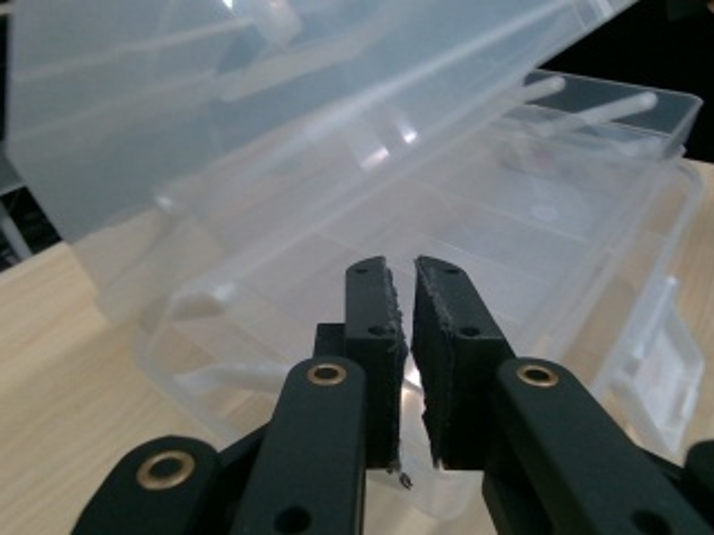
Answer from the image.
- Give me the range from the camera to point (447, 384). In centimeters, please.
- 8.0 centimeters
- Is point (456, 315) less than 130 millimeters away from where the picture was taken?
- yes
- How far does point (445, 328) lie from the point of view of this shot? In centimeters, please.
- 8.2 centimeters
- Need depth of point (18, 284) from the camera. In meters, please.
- 0.424 meters
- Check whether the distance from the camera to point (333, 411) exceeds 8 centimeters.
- no
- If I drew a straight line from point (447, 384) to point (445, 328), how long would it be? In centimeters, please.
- 0.9 centimeters
